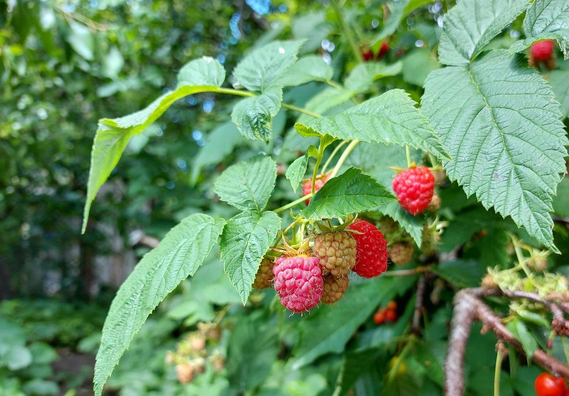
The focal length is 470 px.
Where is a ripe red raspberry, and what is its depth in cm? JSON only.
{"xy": [369, 249], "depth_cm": 18.3}
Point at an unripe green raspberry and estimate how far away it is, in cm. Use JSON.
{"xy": [336, 252], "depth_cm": 16.7}
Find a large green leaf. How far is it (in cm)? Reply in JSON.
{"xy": [380, 123], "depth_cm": 15.7}
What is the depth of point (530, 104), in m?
0.165
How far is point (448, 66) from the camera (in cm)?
19.6
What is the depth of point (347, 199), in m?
0.163
